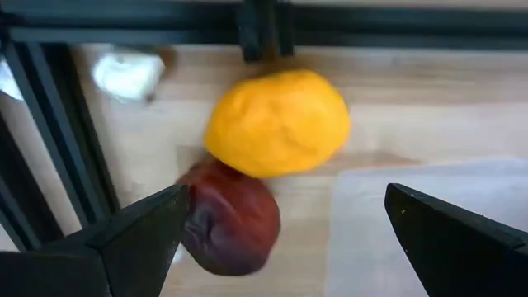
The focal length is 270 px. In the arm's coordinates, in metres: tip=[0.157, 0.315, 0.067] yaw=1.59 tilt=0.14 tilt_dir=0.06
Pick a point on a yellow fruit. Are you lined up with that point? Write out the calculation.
Yellow fruit: at (279, 127)
Spot straight below the gripper: (286, 167)
Error right in the image ~ -0.004 m
Error up in the image ~ 0.021 m
Image right, in the arm's axes = (cos(yaw), sin(yaw)) = (cos(1.59), sin(1.59)) = (-0.019, 1.000)
Image up, in the arm's axes = (-sin(yaw), cos(yaw)) = (-1.000, -0.019)
Move = error right * image right + error up * image up = -0.004 * (-0.019, 1.000) + 0.021 * (-1.000, -0.019) = (-0.021, -0.004) m
Goal = tip + move = (0.157, 0.315) + (-0.021, -0.004) = (0.136, 0.311) m
Distance to move = sqrt((-0.021)**2 + (-0.004)**2) = 0.021 m
Lined up (within 0.02 m)? 0.021 >= 0.02, so no
